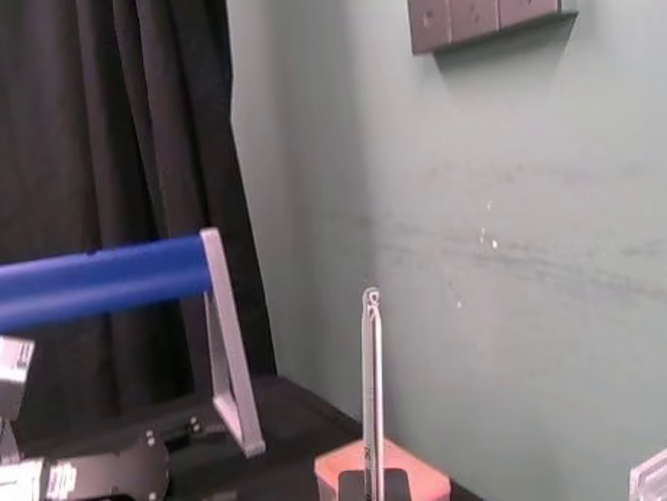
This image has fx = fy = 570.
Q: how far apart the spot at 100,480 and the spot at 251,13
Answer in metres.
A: 1.202
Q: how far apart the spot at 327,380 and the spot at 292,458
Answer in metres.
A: 0.758
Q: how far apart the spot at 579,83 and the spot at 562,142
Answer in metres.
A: 0.073
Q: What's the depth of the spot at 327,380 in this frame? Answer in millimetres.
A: 1442
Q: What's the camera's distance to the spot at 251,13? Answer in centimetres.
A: 139.3
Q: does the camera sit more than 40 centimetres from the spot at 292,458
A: Yes
